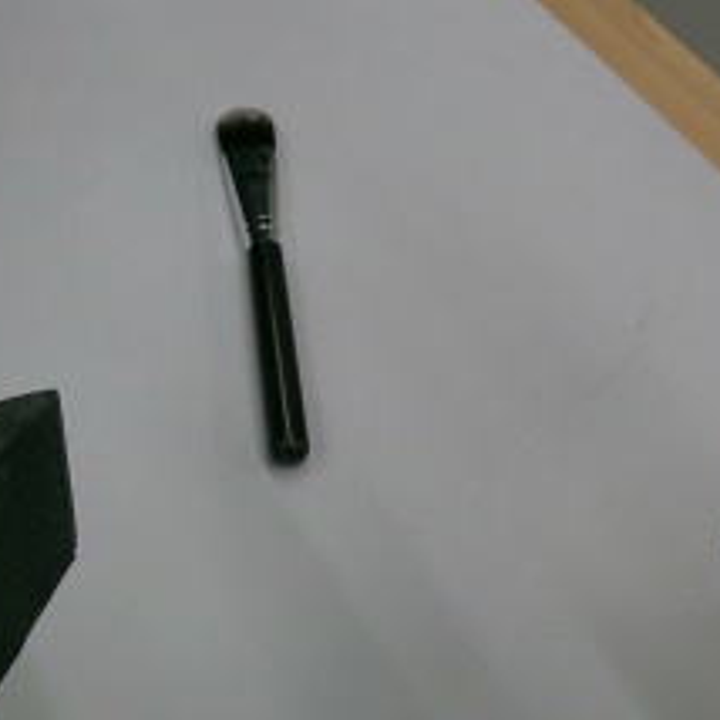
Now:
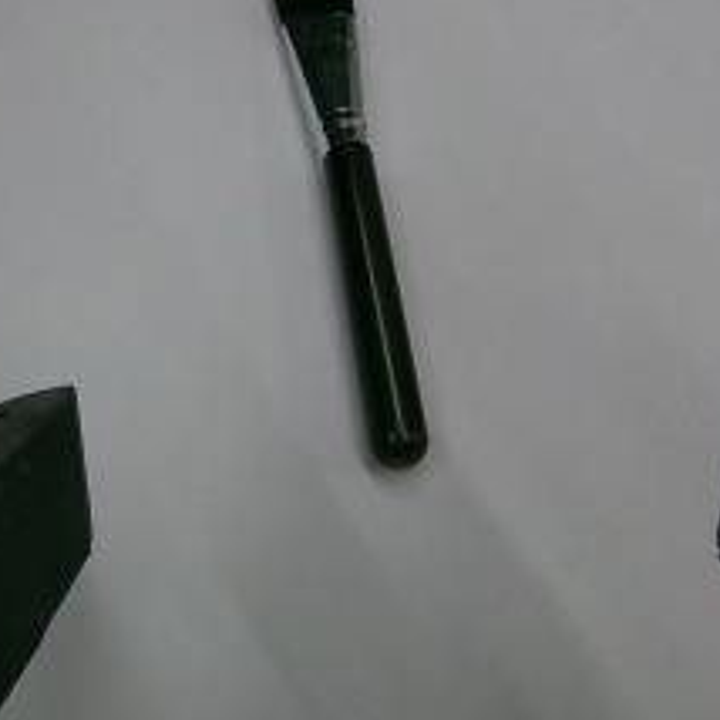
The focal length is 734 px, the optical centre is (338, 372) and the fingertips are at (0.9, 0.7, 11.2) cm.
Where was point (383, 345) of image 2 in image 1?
[280, 381]
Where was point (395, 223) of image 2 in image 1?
[297, 298]
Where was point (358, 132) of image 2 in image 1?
[272, 234]
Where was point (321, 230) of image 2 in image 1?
[242, 302]
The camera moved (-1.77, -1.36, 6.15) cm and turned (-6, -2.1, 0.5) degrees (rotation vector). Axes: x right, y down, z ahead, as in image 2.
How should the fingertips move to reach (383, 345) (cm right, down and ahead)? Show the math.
Match in image 1: (280, 381)
Lens distortion: small
Corrected for the turn = (280, 381) rotated by (6, 2.1, -0.5) degrees = (307, 304)
Disparity in x = 307 - 383 = -76 px
Pixels from centre = 307 - 338 = -31 px
Depth = (focal length * move right - pixels from centre * move ahead) / disparity = (734 * (-1.77) - (-31) * 6.15) / (-76) = (-1299.18 - (-190.65)) / (-76) = -1108.53 / (-76) = 14.6 cm
Right of the camera = (x - centre x) * depth / focal length = (383 - 338) * 14.6 / 734 = 0.9 cm
Down from the camera = (y - centre y) * depth / focal length = (345 - 372) * 14.6 / 734 = -0.5 cm
Offset = (right, down, depth) - fingertips = (0.9, -0.5, 14.6) - (0.9, 0.7, 11.2) = (0.0, -1.2, 3.4) cm
If I closed now, would that point be between the fingertips? no
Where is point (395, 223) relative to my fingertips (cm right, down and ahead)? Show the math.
Match in image 1: (297, 298)
Lens distortion: small
Corrected for the turn = (297, 298) rotated by (6, 2.1, -0.5) degrees = (323, 220)
Disparity in x = 323 - 395 = -72 px
Pixels from centre = 323 - 338 = -15 px
Depth = (focal length * move right - pixels from centre * move ahead) / disparity = (734 * (-1.77) - (-15) * 6.15) / (-72) = (-1299.18 - (-92.25)) / (-72) = -1206.93 / (-72) = 16.8 cm
Right of the camera = (x - centre x) * depth / focal length = (395 - 338) * 16.8 / 734 = 1.3 cm
Down from the camera = (y - centre y) * depth / focal length = (223 - 372) * 16.8 / 734 = -3.4 cm
Offset = (right, down, depth) - fingertips = (1.3, -3.4, 16.8) - (0.9, 0.7, 11.2) = (0.4, -4.1, 5.6) cm
If I closed now, would that point be between the fingertips? no
